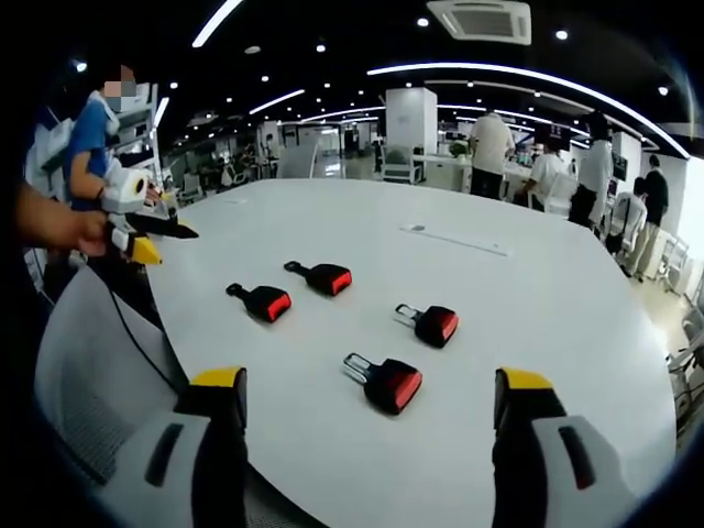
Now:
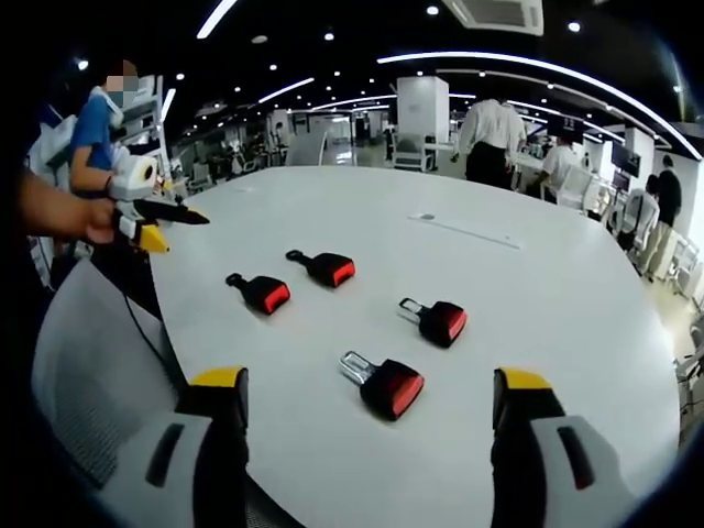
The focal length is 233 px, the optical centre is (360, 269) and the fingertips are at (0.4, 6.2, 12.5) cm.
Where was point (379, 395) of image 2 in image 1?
[381, 392]
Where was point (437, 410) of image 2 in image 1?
[436, 406]
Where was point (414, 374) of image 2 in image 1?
[413, 371]
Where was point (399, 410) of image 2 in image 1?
[401, 404]
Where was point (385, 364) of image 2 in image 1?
[386, 363]
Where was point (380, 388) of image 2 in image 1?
[381, 386]
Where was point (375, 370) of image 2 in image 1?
[376, 369]
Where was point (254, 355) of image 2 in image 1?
[257, 360]
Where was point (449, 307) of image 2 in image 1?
[441, 311]
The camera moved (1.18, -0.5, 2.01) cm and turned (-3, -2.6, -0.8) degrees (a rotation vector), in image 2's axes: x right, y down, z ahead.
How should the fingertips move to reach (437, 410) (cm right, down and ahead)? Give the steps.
Match in image 1: (436, 406)
Lens distortion: too large to triangulate
Depth by eye ≈ 18.6 cm
Right of the camera ≈ 7.4 cm
Down from the camera ≈ 13.7 cm
From the fingertips = (right, down, depth) - fingertips = (7.4, 13.7, 18.6) - (0.4, 6.2, 12.5) = (7.0, 7.5, 6.1) cm
Between the fingers? no
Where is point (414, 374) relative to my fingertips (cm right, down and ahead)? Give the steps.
Match in image 1: (413, 371)
Lens distortion: small
With the camera's turn undone = (413, 371) rotated by (3, 2.6, 0.8) degrees = (422, 359)
Disparity in y = 359 - 374 = -15 px
Pixels from centre = 359 - 269 = 90 px
Depth = (focal length * move down - pixels from centre * move ahead) / disparity = (233 * (-0.5) - 90 * 2.01) / (-15) = (-116.5 - 180.9) / (-15) = -297.4 / (-15) = 19.8 cm
Right of the camera ≈ 5.0 cm
Down from the camera ≈ 9.8 cm
From the fingertips = (right, down, depth) - fingertips = (5.0, 9.8, 19.8) - (0.4, 6.2, 12.5) = (4.6, 3.6, 7.3) cm
Between the fingers? no
